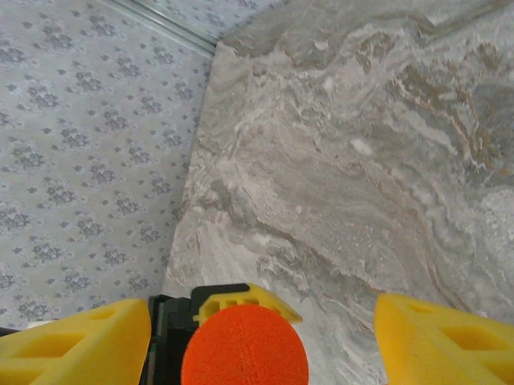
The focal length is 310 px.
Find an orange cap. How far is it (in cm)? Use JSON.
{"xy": [245, 345], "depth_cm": 12.4}
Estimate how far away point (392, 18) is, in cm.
35.9
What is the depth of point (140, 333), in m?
0.088
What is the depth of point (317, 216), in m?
0.391
